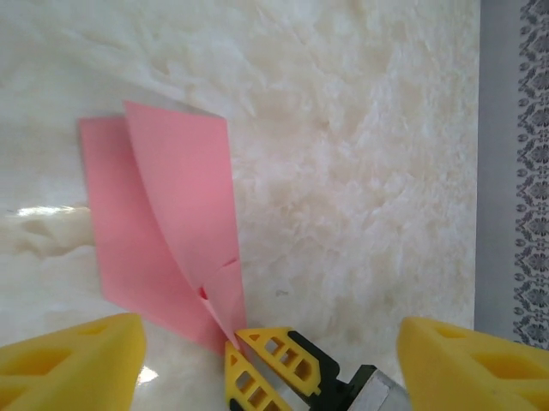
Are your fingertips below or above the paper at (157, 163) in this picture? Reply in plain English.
In the picture, the fingertips are below the paper at (157, 163).
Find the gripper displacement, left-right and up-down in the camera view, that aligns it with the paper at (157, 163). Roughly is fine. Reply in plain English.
70 mm to the left and 6 mm up, then it's aligned.
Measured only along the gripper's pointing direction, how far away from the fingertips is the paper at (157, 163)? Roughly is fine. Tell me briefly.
Approx. 128 mm.
